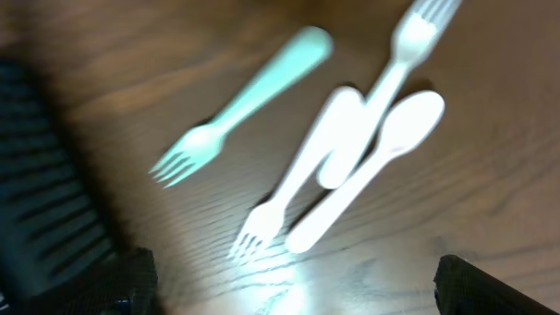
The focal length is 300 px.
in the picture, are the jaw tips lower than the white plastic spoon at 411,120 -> yes
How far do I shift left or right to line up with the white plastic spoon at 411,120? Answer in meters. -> 0.088 right
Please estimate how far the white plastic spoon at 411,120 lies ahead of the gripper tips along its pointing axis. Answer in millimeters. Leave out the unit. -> 147
